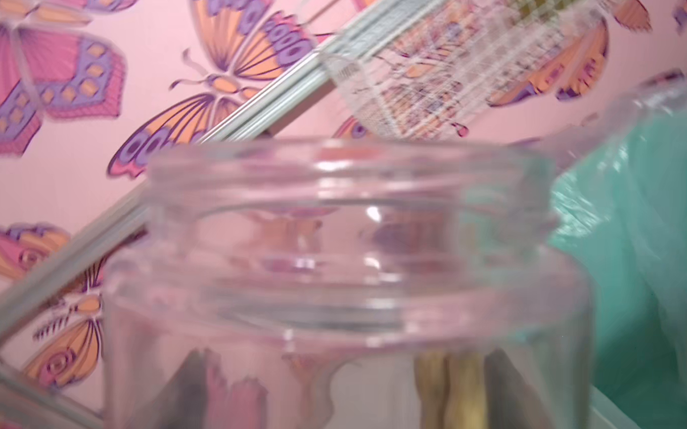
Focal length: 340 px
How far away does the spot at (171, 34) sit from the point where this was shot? 0.347m
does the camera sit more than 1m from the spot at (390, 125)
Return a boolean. false
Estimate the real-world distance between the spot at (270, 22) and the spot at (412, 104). 0.195m
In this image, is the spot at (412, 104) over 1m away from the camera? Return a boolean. false
